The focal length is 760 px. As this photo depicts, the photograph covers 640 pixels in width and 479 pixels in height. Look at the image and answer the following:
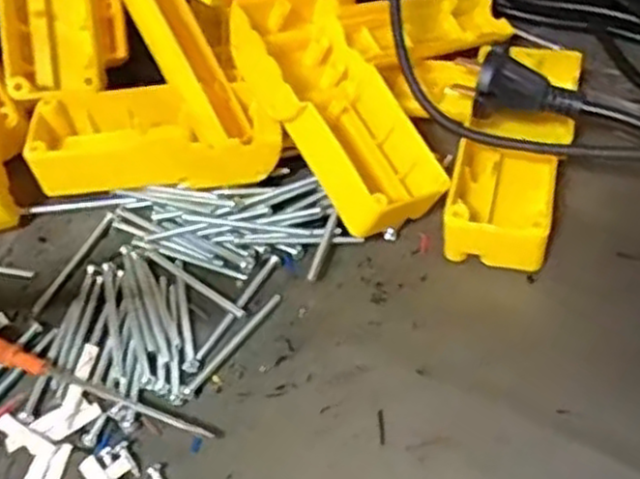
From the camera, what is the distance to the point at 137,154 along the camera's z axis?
1.205 ft

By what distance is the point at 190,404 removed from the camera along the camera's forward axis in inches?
11.56

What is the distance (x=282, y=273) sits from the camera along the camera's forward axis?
329 mm

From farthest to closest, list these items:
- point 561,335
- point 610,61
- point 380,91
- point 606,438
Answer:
point 610,61 → point 380,91 → point 561,335 → point 606,438

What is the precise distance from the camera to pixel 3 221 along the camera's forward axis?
34.0 cm

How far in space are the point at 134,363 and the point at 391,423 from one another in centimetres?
10.4

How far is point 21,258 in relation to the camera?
346 mm

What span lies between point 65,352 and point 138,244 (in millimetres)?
58

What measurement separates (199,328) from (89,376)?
4.7 cm

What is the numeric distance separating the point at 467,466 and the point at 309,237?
0.119m

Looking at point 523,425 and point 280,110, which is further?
point 280,110

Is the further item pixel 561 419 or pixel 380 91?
pixel 380 91

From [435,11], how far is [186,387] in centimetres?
22.4

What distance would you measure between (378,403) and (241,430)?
53mm

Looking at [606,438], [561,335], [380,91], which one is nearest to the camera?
[606,438]

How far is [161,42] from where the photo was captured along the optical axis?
33.9cm

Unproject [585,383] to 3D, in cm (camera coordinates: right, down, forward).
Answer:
(10.3, 5.6, 28.7)

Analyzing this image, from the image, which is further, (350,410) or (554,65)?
(554,65)

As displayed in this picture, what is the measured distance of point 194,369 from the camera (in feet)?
0.983

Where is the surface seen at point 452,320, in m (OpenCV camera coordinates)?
(0.055, 0.033, 0.310)

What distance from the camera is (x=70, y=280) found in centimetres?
33.5

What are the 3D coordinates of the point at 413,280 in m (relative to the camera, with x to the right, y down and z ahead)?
(0.040, 0.018, 0.323)

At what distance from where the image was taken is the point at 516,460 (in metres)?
0.268
